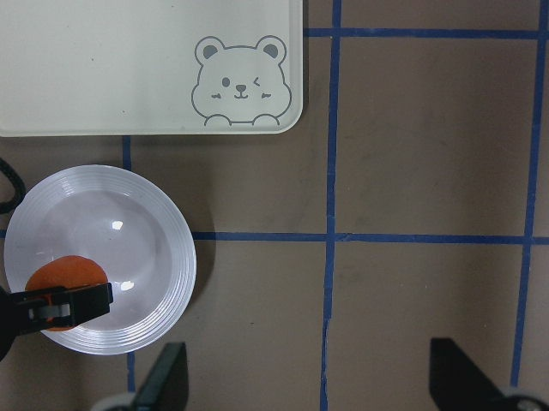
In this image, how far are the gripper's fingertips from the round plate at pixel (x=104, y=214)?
38.5 cm.
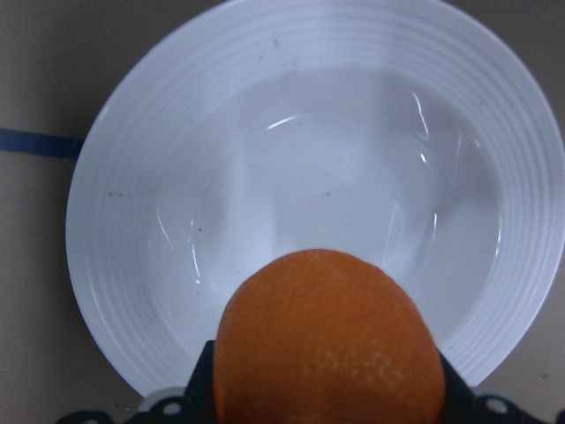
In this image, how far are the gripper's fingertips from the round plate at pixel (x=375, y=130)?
10.1 cm.
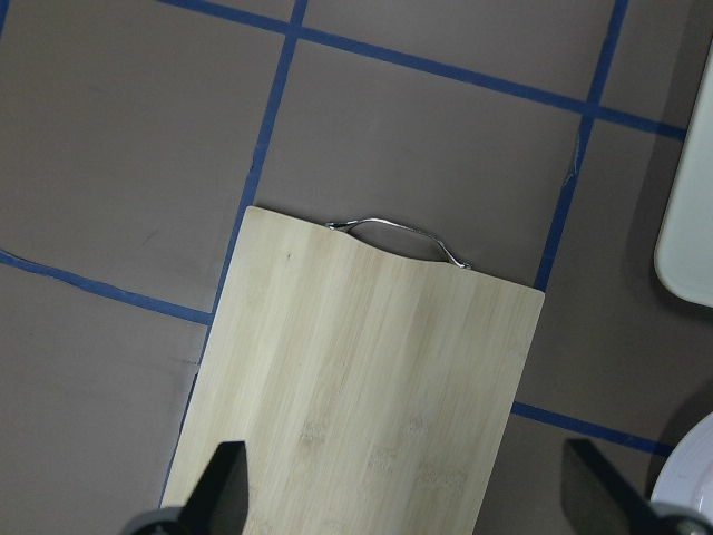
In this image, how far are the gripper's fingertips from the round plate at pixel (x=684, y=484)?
34.0 cm.
